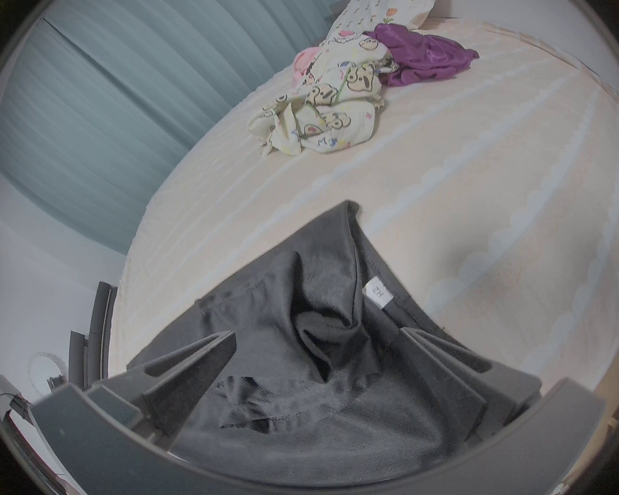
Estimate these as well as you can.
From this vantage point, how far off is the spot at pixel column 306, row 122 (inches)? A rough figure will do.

8 in

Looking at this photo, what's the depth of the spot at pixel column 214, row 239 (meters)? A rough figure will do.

0.27 m

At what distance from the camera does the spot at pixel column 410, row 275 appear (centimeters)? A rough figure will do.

12 cm

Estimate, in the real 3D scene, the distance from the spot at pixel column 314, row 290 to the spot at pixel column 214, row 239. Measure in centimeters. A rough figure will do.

21 cm

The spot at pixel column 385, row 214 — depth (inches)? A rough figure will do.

6 in

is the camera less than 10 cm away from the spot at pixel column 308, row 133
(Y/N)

N

